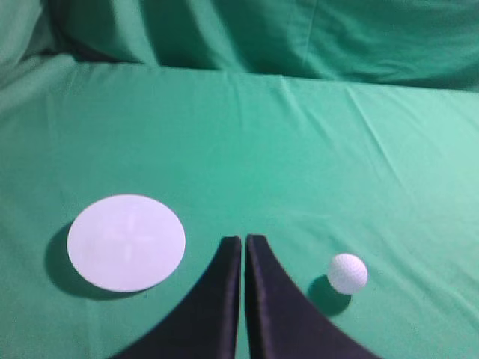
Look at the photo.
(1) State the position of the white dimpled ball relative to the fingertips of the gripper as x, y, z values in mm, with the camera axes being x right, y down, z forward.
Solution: 105, 71, 245
